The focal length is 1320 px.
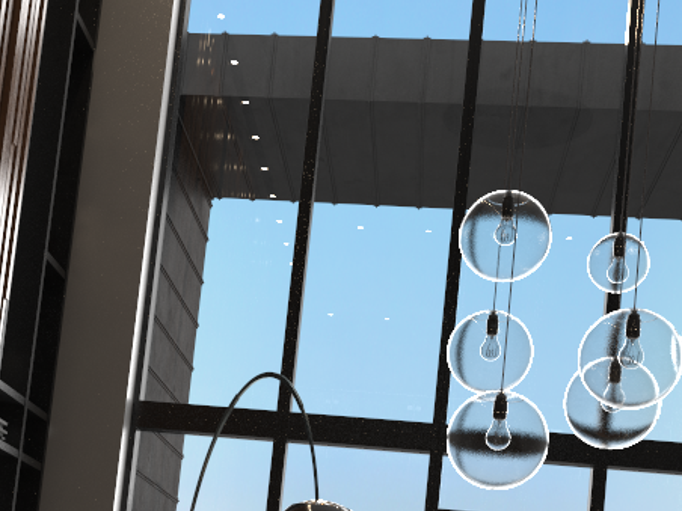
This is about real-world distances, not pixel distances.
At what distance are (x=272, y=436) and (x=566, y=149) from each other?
229cm

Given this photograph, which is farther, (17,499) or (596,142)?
(596,142)

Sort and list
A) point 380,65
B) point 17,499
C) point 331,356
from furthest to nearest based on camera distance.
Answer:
point 380,65
point 331,356
point 17,499

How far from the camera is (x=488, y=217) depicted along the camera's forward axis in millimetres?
3583

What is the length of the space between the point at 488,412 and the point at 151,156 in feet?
15.8

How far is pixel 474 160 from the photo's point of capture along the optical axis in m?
7.82

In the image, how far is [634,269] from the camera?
12.6 ft

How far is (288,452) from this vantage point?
736 cm

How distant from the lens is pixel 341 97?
799 cm

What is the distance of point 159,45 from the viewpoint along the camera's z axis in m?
7.86

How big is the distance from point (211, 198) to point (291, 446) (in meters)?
1.55

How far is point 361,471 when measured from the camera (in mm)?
7310

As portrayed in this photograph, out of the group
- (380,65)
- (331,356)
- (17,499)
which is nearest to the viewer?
(17,499)

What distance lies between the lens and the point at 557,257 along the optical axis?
25.0 ft

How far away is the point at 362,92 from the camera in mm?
7994

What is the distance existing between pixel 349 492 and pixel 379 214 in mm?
1596

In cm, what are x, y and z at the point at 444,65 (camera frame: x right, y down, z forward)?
(57, -105, 801)

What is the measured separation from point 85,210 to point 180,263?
0.62m

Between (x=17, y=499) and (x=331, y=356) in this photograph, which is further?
(x=331, y=356)

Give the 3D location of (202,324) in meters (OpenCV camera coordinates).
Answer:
(-0.79, 0.39, 7.62)

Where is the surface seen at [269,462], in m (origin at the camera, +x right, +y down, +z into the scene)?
(-0.39, 1.14, 7.35)

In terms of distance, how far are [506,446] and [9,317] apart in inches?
171

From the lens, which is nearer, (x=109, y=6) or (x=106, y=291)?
(x=106, y=291)
